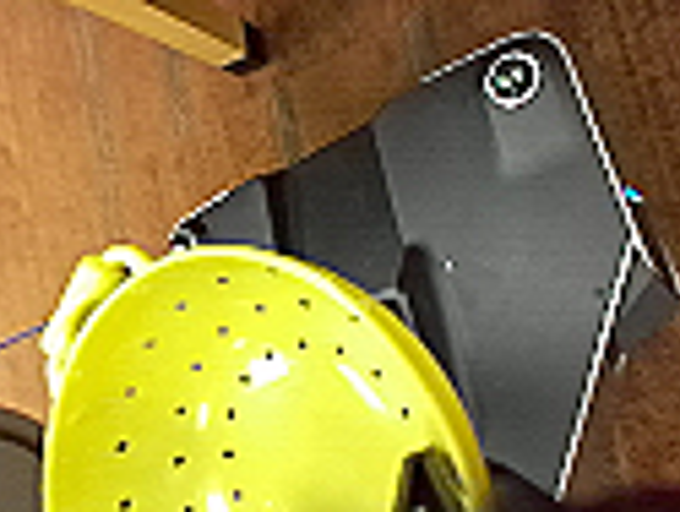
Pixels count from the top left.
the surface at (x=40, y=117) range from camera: 153.7 cm.
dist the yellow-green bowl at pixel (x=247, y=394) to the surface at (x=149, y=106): 123.6 cm.
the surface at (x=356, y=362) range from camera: 17.5 cm.
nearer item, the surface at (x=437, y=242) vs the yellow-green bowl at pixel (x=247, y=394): The yellow-green bowl at pixel (x=247, y=394).
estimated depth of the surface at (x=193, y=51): 93.6 cm.
